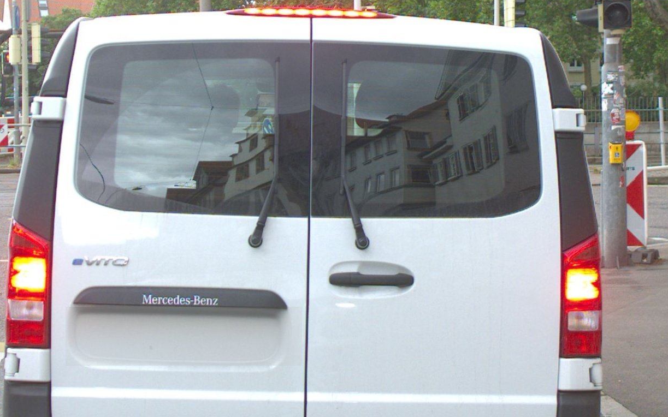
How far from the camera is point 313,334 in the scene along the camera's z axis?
5472 millimetres

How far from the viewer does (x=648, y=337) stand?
12559mm

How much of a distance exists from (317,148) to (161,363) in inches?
30.2

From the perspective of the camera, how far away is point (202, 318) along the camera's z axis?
5.43m

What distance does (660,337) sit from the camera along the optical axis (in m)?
12.6

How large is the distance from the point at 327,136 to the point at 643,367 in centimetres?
598

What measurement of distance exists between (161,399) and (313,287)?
1.79ft

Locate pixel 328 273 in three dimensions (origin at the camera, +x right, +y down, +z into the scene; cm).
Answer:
(-2, 19, 544)

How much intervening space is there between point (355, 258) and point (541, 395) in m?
0.68

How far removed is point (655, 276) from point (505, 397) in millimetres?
11747

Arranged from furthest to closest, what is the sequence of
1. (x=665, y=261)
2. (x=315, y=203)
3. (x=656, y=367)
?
(x=665, y=261) > (x=656, y=367) > (x=315, y=203)

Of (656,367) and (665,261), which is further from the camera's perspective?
(665,261)

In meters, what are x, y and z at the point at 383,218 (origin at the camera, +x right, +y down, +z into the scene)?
(0.14, 0.03, 5.42)

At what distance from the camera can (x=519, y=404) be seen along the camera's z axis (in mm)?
5512

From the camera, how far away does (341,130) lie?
5.46 meters

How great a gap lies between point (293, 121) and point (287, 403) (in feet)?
2.69

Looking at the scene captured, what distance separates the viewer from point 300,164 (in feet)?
17.9

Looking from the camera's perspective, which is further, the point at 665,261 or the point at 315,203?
the point at 665,261

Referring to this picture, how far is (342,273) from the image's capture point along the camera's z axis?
17.8 ft

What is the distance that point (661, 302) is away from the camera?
15.1m

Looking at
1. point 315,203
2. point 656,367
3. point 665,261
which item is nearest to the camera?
point 315,203

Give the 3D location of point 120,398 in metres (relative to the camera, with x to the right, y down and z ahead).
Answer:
(-0.62, 0.55, 5.43)
